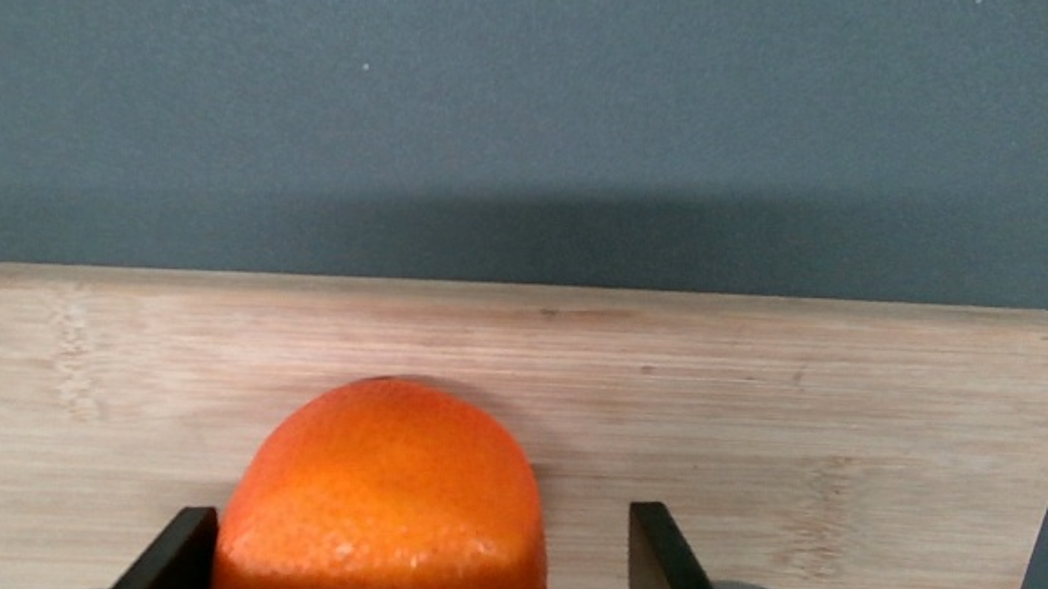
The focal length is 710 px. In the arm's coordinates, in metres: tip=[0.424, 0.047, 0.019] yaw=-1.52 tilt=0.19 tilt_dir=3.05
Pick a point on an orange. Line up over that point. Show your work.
Orange: pixel (380, 540)
Spot straight below the gripper: (428, 550)
Offset right in the picture ~ -0.005 m
Offset up in the picture ~ 0.028 m
Picture right, in the arm's axes = (cos(yaw), sin(yaw)) = (cos(-1.52), sin(-1.52)) = (0.051, -0.999)
Picture up, in the arm's axes = (-sin(yaw), cos(yaw)) = (0.999, 0.051)
Move = offset right * picture right + offset up * picture up = -0.005 * (0.051, -0.999) + 0.028 * (0.999, 0.051) = (0.028, 0.006) m
Goal = tip + move = (0.424, 0.047) + (0.028, 0.006) = (0.452, 0.053) m
Length of the move = sqrt(0.028**2 + 0.006**2) = 0.029 m
Lined up before moving (within 0.02 m)? 0.029 >= 0.02, so no
